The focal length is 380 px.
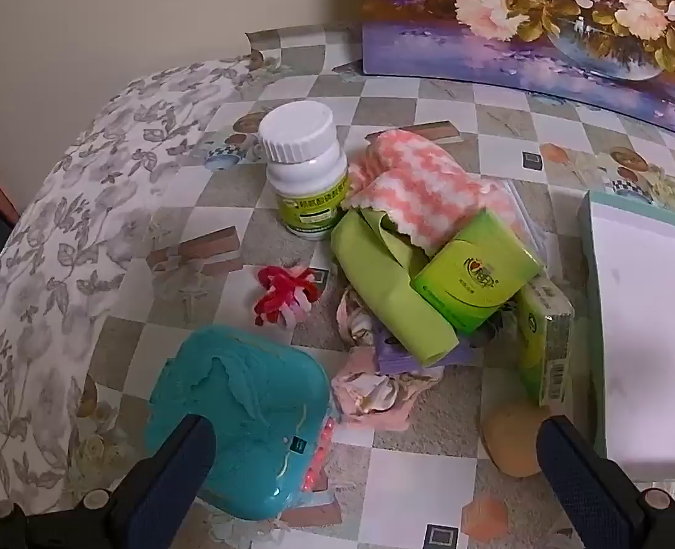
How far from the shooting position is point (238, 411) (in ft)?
0.510

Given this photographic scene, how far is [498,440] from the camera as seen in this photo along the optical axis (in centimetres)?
20.1

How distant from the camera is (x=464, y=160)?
0.342 m

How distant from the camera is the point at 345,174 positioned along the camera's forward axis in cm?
27.0

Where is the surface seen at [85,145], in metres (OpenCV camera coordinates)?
(-0.413, -0.218, 0.495)

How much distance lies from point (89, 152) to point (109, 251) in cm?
25.9

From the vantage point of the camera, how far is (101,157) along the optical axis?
0.457 m

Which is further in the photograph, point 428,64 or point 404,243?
point 428,64

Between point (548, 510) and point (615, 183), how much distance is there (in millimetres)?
320

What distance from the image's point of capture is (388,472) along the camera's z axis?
21.0 centimetres

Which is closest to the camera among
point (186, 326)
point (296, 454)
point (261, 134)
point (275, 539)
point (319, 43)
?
point (296, 454)

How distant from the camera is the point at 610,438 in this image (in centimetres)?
19.0

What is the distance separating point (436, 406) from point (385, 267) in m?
0.095

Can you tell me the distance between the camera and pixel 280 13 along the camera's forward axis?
0.494 meters

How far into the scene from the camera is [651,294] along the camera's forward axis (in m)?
0.238

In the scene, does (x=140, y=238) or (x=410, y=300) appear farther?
(x=140, y=238)

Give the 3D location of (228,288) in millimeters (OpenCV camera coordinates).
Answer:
(-89, 10, 299)

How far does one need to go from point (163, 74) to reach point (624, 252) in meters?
0.741

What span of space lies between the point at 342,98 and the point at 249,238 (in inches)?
8.72

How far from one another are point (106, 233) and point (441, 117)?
1.271 feet

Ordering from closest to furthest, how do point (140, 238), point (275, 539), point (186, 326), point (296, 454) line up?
point (296, 454)
point (275, 539)
point (186, 326)
point (140, 238)

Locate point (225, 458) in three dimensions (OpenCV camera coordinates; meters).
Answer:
(-0.050, 0.078, 0.145)

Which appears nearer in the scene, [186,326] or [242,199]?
[186,326]
